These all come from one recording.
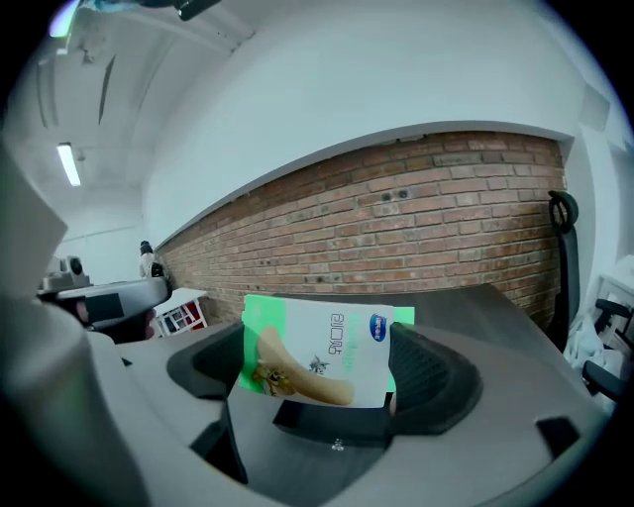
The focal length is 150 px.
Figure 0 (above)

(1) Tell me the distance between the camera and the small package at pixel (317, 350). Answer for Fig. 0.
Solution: 7.5 cm.
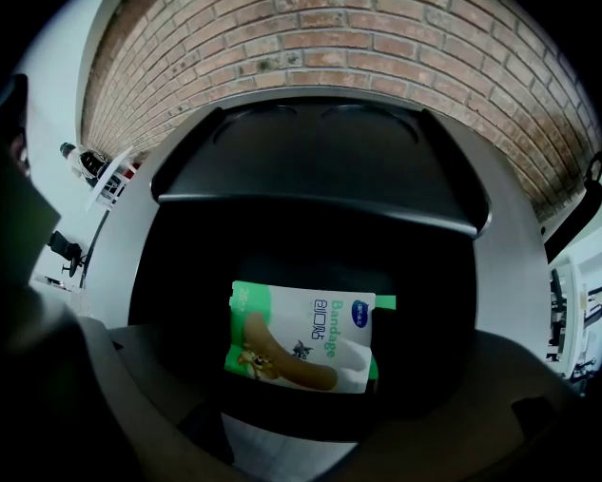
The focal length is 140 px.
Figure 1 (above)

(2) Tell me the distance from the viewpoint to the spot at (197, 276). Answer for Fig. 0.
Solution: 134.6 cm or so.
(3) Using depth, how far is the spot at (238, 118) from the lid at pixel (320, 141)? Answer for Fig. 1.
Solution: roughly 9.6 cm
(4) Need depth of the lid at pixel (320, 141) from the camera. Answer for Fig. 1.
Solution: Roughly 7.9 cm.
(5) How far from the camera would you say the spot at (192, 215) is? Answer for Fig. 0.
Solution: Its depth is about 92.7 cm.
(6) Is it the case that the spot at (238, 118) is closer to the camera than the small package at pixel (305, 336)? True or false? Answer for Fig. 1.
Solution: false
